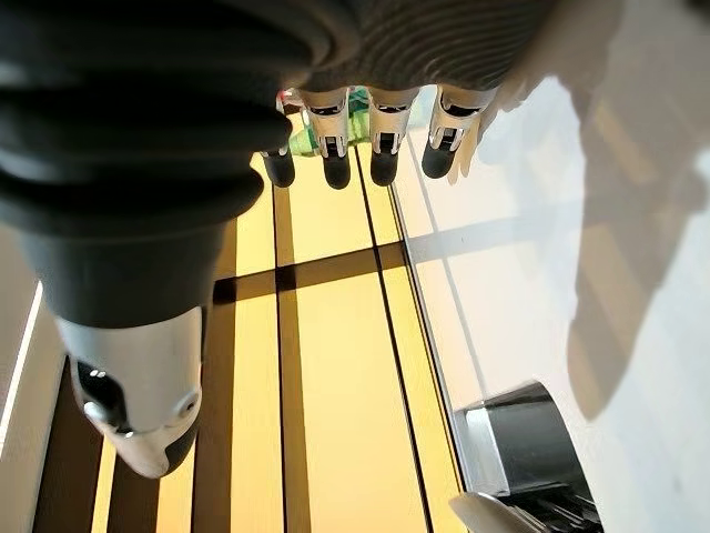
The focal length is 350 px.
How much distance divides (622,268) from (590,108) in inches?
1.66

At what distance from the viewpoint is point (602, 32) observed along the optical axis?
8.1 cm

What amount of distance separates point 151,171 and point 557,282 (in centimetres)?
12.6

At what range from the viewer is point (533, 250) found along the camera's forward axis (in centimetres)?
13.4

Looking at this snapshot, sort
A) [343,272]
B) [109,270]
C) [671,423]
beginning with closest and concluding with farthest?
1. [109,270]
2. [671,423]
3. [343,272]

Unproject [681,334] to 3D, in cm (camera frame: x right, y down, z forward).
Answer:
(7.6, 1.1, 7.7)

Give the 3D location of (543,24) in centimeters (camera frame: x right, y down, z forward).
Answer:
(5.5, -6.9, 9.4)

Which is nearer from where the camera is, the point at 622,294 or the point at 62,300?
the point at 62,300

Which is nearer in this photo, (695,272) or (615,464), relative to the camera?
(695,272)

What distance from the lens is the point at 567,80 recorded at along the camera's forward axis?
3.84 inches

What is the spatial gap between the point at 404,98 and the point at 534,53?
40 millimetres

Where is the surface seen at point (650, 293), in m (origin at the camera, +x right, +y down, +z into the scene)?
(0.075, 0.002, 0.084)

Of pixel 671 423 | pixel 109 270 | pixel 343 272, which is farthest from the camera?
pixel 343 272

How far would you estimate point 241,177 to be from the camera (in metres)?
0.067

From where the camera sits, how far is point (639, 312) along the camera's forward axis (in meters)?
0.088

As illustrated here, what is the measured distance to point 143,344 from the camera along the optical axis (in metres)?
0.071

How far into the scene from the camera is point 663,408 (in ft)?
0.281

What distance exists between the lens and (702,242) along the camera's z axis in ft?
0.223

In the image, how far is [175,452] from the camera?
0.090 meters

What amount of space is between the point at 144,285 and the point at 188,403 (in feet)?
0.115

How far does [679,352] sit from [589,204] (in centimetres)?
4.3

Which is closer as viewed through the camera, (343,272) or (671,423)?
(671,423)

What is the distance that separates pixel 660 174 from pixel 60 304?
12.4 centimetres
